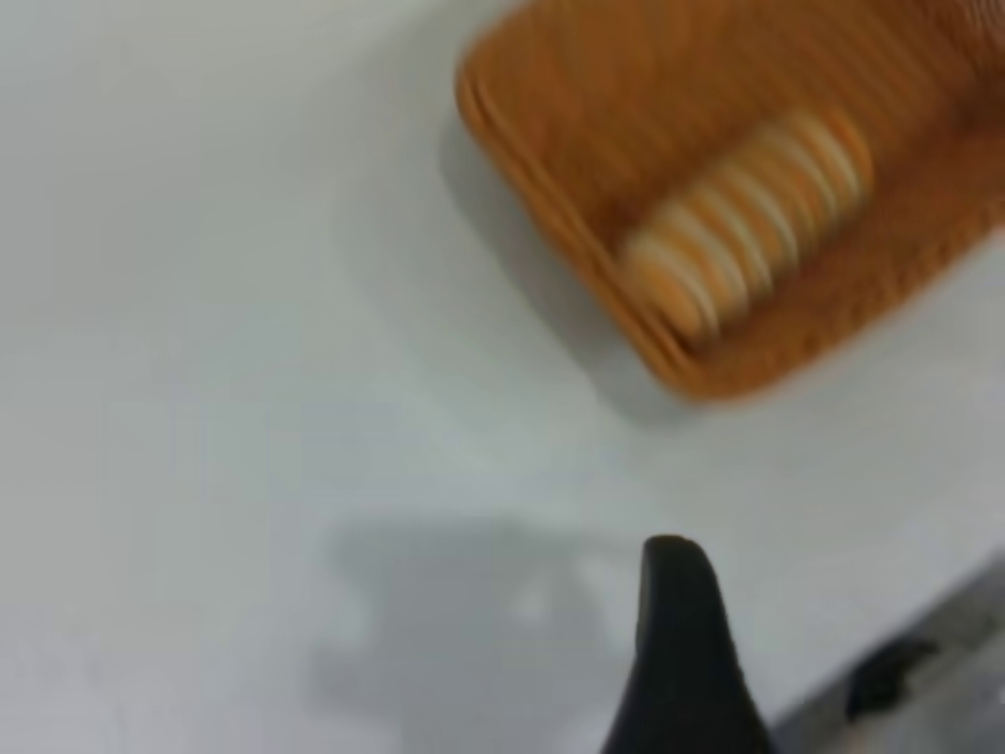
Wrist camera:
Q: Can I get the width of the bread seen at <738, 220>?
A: About 6.3 centimetres across.
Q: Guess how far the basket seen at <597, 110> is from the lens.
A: Somewhere near 49.5 centimetres.
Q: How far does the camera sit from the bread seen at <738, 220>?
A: It's roughly 44.0 centimetres from the lens.
